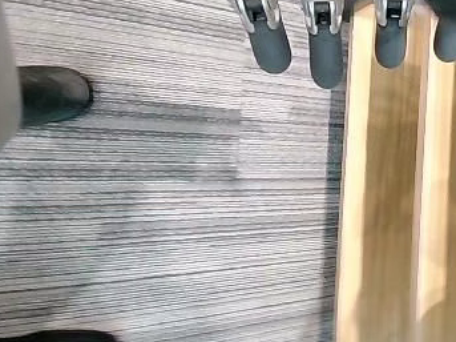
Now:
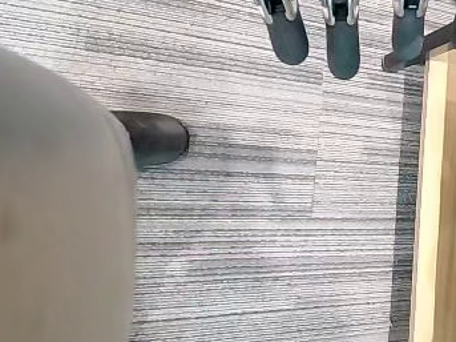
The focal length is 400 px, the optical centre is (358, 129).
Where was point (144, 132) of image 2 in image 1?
[38, 87]
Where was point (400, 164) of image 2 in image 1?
[330, 124]
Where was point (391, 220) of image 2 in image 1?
[321, 179]
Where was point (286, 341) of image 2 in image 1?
[214, 301]
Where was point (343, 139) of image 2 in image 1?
[269, 98]
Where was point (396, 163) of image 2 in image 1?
[326, 123]
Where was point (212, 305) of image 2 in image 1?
[129, 268]
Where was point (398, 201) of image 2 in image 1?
[327, 161]
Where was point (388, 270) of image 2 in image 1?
[319, 229]
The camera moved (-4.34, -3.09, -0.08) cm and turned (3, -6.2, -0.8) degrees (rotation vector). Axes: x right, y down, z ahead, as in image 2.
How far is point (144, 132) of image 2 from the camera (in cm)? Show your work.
Same point in image 1: (38, 87)
Lens distortion: small
With the camera's turn undone = (38, 87) rotated by (-3, 6.2, 0.8) degrees = (105, 107)
Parallax in x = 105 - 144 = -39 px
Pixels from centre = 105 - 358 = -253 px
Depth = (focal length · move right - pixels from centre · move ahead) / parallax = (400 · (-4.34) - (-253) · (-0.08)) / (-39) = (-1736 - 20.24) / (-39) = -1756.24 / (-39) = 45.0 cm
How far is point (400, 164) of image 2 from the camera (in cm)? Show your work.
Same point in image 1: (330, 124)
Lens distortion: small
With the camera's turn undone = (330, 124) rotated by (-3, 6.2, 0.8) degrees = (373, 145)
Parallax in x = 373 - 400 = -27 px
Pixels from centre = 373 - 358 = 15 px
Depth = (focal length · move right - pixels from centre · move ahead) / parallax = (400 · (-4.34) - 15 · (-0.08)) / (-27) = (-1736 - (-1.2)) / (-27) = -1734.8 / (-27) = 64.3 cm
